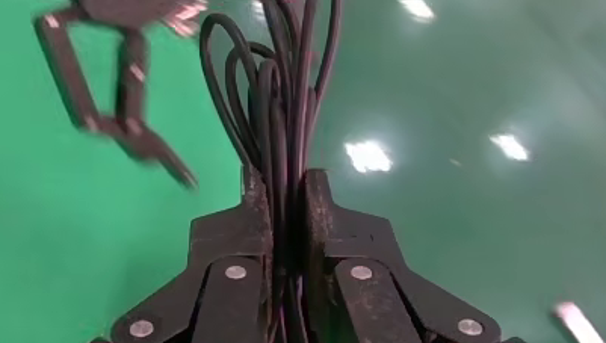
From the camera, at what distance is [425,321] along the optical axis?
4.09 inches

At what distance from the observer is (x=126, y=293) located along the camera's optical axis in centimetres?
45.7

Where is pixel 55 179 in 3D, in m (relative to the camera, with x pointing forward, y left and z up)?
(0.493, 0.192, -0.006)

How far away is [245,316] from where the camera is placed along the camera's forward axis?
0.101 m

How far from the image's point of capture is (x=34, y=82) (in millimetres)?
547

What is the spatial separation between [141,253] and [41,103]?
0.161 m

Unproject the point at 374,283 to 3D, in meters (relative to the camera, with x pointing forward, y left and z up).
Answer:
(0.112, -0.012, -0.019)

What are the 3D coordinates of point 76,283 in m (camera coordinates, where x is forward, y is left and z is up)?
(0.444, 0.158, -0.078)

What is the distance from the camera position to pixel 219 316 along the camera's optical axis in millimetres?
100

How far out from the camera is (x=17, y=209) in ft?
1.507

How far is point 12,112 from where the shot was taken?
1.689ft

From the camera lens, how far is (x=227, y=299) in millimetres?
105

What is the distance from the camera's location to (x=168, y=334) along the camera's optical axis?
9.7 centimetres
